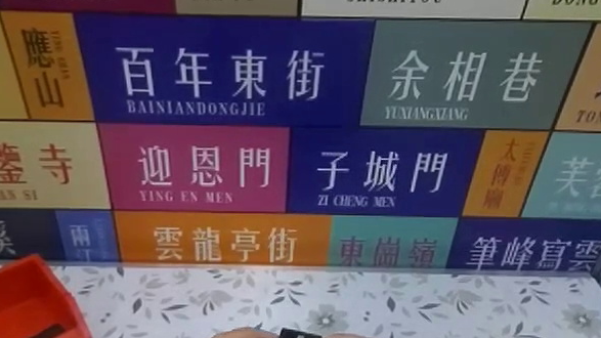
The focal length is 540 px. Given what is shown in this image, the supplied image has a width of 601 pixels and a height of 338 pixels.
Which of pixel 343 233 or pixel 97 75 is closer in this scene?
pixel 97 75

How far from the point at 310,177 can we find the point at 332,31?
24.3cm

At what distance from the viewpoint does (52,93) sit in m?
0.83

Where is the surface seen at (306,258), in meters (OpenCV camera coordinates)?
(0.011, 0.167, 1.002)

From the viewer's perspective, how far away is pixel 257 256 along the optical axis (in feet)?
3.27

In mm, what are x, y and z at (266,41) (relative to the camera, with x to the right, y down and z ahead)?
(-51, -177, 802)

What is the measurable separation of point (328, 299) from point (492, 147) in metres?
0.37

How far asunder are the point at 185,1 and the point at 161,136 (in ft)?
0.72

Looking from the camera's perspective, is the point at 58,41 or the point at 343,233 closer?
the point at 58,41

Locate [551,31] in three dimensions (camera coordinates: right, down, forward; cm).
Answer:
(35.2, -18.9, 82.8)

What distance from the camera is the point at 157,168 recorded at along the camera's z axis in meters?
0.91

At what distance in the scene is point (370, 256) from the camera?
1.01m

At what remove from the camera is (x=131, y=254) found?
38.67 inches

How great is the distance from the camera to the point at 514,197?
97.2 cm

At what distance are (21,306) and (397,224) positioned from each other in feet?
2.13

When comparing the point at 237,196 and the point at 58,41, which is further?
the point at 237,196

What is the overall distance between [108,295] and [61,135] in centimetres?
27.4

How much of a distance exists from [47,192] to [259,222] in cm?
37.4

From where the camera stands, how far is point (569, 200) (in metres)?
0.98

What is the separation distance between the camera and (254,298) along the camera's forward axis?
35.05 inches

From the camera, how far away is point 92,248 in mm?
979
